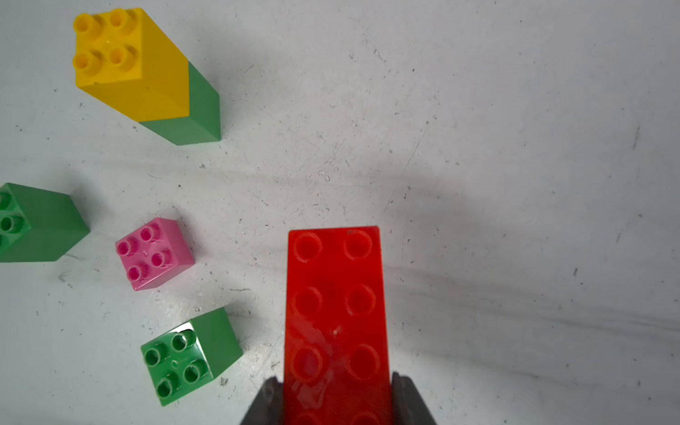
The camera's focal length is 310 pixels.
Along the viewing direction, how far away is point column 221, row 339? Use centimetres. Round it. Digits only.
18
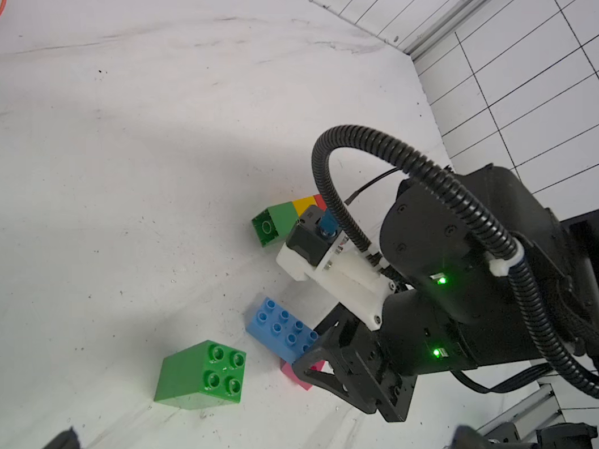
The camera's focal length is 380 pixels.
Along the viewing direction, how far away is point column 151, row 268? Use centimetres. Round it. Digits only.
32
